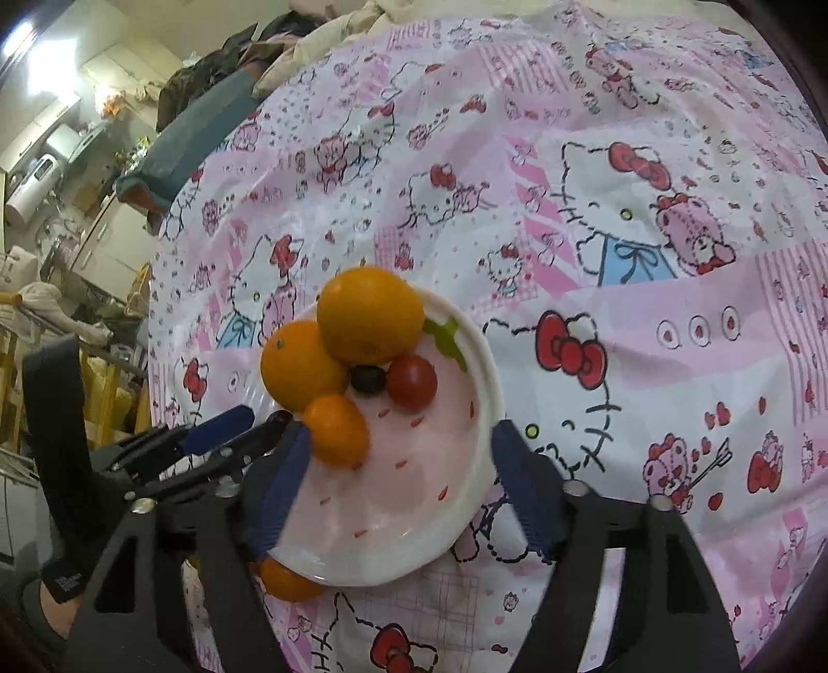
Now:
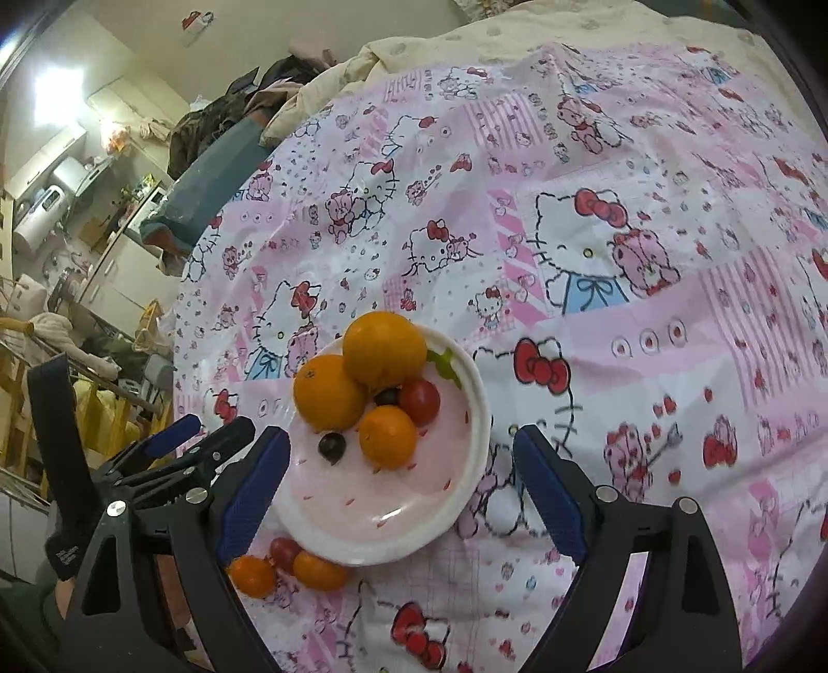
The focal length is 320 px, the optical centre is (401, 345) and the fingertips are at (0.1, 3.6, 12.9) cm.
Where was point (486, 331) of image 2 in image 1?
[500, 298]
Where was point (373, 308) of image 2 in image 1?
[362, 265]
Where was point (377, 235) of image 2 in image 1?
[371, 183]
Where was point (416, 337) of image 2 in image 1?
[411, 302]
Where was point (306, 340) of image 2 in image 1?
[283, 303]
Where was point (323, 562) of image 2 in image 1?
[289, 572]
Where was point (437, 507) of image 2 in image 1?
[431, 519]
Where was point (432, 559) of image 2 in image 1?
[422, 581]
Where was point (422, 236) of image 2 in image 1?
[423, 183]
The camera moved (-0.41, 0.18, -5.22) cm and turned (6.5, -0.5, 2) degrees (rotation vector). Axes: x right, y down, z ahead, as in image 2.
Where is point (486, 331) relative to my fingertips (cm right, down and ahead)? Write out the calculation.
Same point in image 1: (500, 298)
Lens distortion: too large to triangulate
Estimated depth ≈ 23.8 cm
Right of the camera ≈ 6.5 cm
Down from the camera ≈ -1.1 cm
Offset = (right, down, depth) - fingertips = (6.5, -1.1, 23.8) - (0.1, 3.6, 12.9) = (6.4, -4.7, 10.9) cm
Between the fingers? no
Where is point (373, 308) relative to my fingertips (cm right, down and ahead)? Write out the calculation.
Same point in image 1: (362, 265)
Lens distortion: small
With the camera's turn undone = (362, 265) rotated by (-6.5, 0.5, -2) degrees = (364, 304)
Disparity in x = 364 - 373 = -9 px, too small to triangulate
Estimated depth ≈ 29.9 cm
Right of the camera = (x - centre x) × depth / focal length = (373 - 401) × 29.9 / 320 = -2.6 cm
Down from the camera = (y - centre y) × depth / focal length = (308 - 345) × 29.9 / 320 = -3.5 cm
Offset = (right, down, depth) - fingertips = (-2.6, -3.5, 29.9) - (0.1, 3.6, 12.9) = (-2.7, -7.1, 17.0) cm
Between the fingers? no
